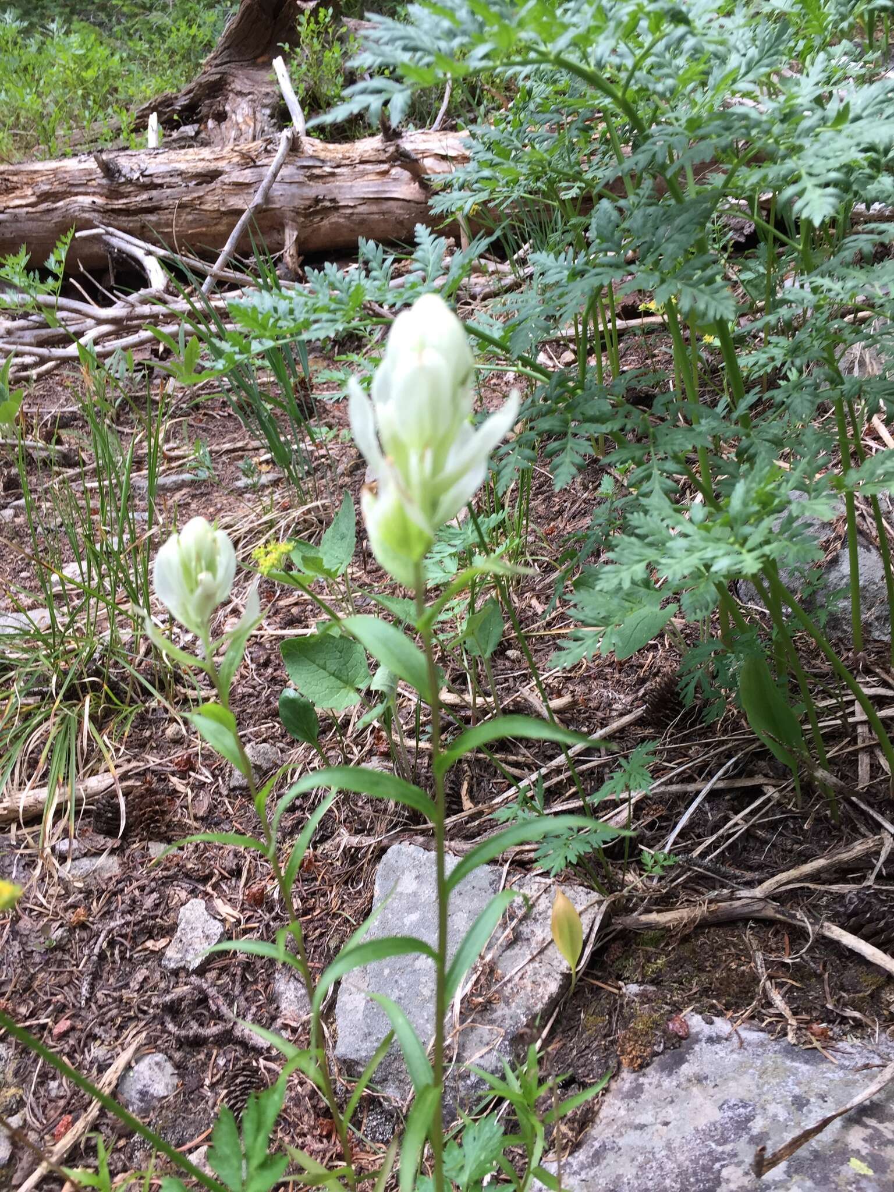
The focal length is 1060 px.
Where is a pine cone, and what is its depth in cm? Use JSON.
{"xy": [137, 814], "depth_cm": 56.7}
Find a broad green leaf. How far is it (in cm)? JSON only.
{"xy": [526, 837], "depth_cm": 28.1}
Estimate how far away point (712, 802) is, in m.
0.503
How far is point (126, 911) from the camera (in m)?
0.518
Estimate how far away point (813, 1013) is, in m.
0.416
